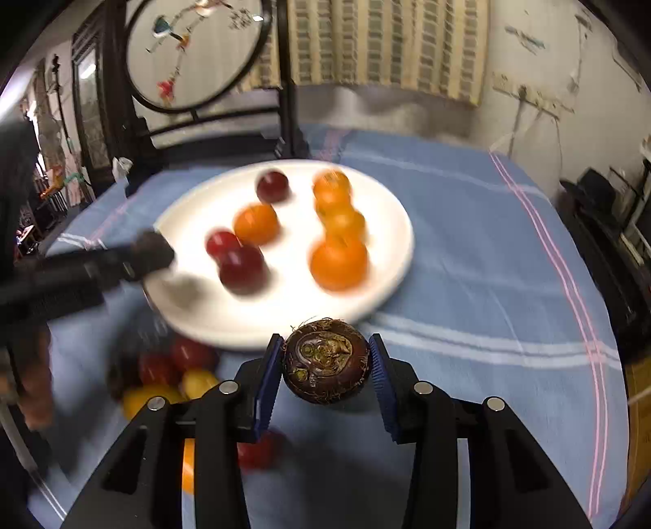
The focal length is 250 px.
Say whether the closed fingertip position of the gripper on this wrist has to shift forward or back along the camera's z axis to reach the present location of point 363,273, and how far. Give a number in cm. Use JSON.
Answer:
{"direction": "forward", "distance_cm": 4.8}

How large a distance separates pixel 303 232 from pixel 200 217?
0.421 ft

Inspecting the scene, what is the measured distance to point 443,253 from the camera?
229mm

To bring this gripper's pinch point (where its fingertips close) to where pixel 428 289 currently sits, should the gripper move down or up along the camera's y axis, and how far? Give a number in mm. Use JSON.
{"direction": "up", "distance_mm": 25}

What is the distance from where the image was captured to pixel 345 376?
0.319ft

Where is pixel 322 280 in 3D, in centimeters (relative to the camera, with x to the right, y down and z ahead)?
(-0.3, 0.3, 18.1)

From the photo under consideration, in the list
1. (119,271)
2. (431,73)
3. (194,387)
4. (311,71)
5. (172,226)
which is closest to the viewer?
(119,271)

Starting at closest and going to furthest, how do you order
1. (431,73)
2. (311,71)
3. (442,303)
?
(442,303)
(431,73)
(311,71)

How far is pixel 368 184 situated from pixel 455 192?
0.148 m

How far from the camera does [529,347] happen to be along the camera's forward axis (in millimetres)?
150

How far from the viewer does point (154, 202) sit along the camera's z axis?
0.323 meters

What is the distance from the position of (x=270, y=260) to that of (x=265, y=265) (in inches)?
1.51

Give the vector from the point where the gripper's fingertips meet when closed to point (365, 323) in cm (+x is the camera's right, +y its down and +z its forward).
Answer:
(2.6, -0.2, 5.1)

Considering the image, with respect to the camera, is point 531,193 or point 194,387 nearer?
point 194,387

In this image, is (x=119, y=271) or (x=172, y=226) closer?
(x=119, y=271)

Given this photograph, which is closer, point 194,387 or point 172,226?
point 194,387

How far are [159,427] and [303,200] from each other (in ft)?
0.893

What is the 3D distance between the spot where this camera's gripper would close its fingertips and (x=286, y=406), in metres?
0.052

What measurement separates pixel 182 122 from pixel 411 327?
0.463 m

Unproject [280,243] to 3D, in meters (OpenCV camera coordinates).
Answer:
(-0.045, -0.032, 0.236)

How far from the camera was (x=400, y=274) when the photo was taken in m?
0.167

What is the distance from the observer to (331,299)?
18.7 cm

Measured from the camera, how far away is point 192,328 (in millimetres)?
137

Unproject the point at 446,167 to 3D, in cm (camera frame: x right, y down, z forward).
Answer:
(20.7, -19.0, 36.9)

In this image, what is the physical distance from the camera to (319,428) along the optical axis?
13.0 centimetres

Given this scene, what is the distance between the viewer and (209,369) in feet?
0.476

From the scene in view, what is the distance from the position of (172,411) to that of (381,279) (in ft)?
0.499
